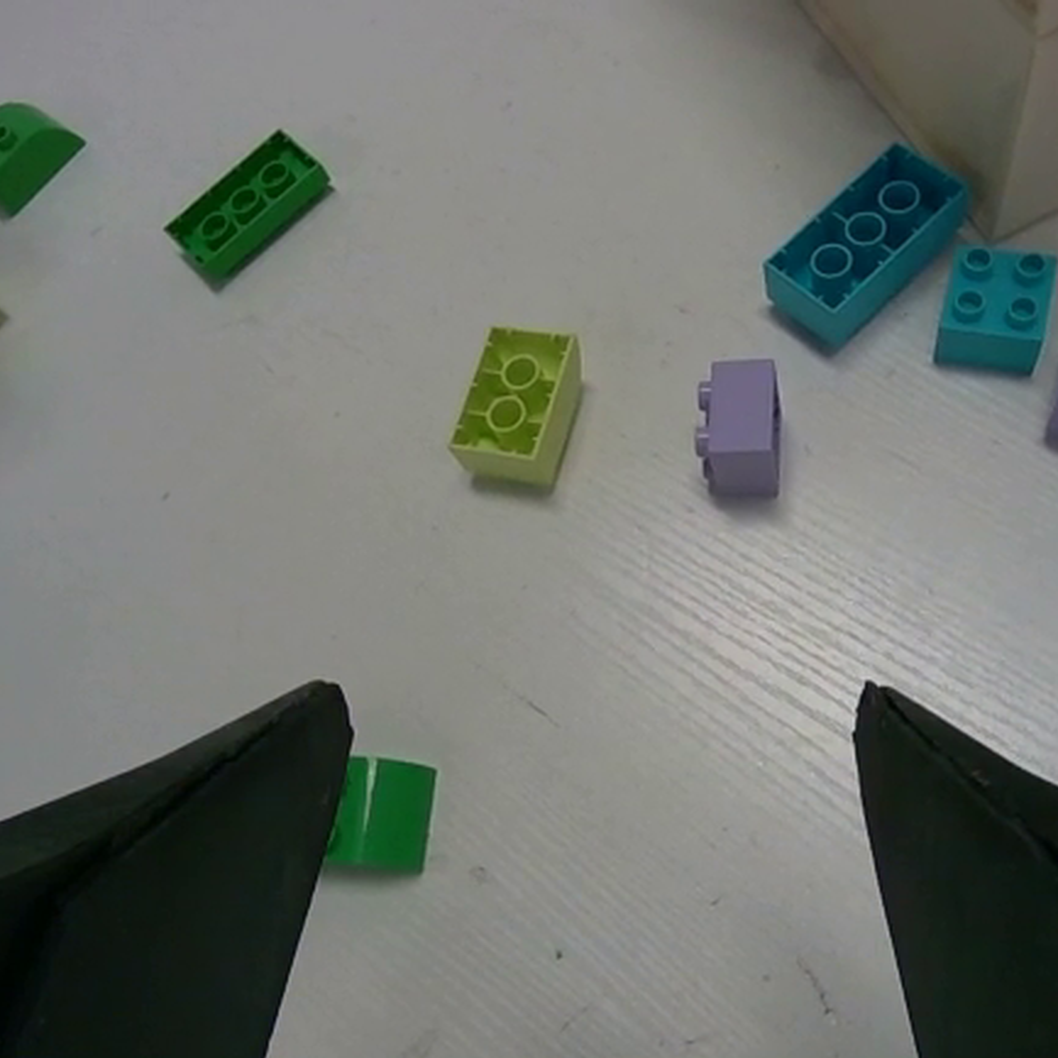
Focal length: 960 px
Reading the scene right to left like a line of text, which comes first, the lilac brick at pixel (741,426) or the green brick at pixel (387,812)? The lilac brick
Using top-left origin pixel coordinates, which of the green brick at pixel (387,812) or the lime brick at pixel (516,401) has the maximum vertical coordinate? The green brick
If the items were numbered upward starting from the bottom of the picture, which of the green brick at pixel (387,812) or the lilac brick at pixel (741,426) gets the smaller number? The green brick
For someone being photographed and looking back at this camera, is the lilac brick at pixel (741,426) on their right or left? Left
